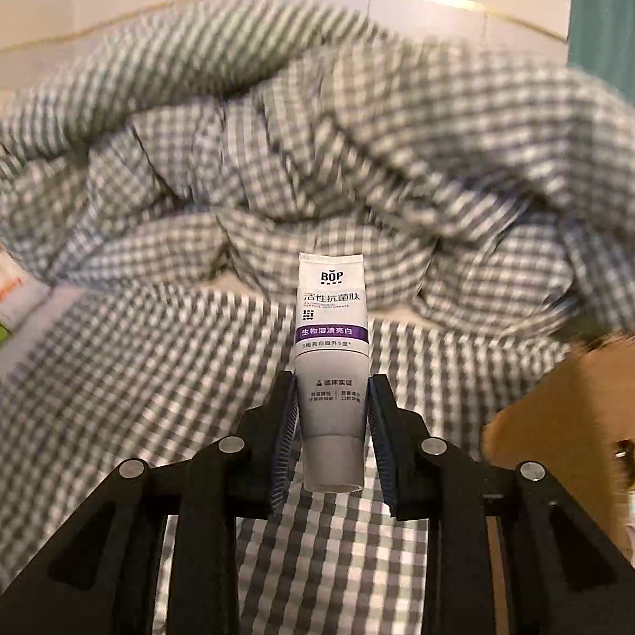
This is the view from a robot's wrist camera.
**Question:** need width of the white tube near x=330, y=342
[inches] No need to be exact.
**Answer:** About 1 in

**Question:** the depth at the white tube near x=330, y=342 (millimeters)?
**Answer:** About 135 mm

